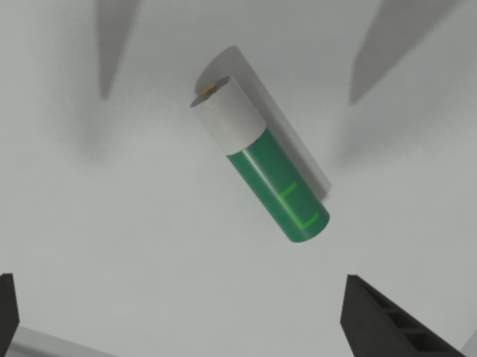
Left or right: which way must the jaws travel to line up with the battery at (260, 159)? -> I'd say right.
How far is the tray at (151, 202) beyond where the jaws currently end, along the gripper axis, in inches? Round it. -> 3 inches.
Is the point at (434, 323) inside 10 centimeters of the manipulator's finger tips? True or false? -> False
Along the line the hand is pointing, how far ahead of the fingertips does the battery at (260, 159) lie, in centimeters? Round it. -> Roughly 5 centimeters.
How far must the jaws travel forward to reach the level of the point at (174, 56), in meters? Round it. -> 0.07 meters more.
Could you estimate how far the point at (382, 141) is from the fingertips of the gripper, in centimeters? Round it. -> Estimated at 10 centimeters.
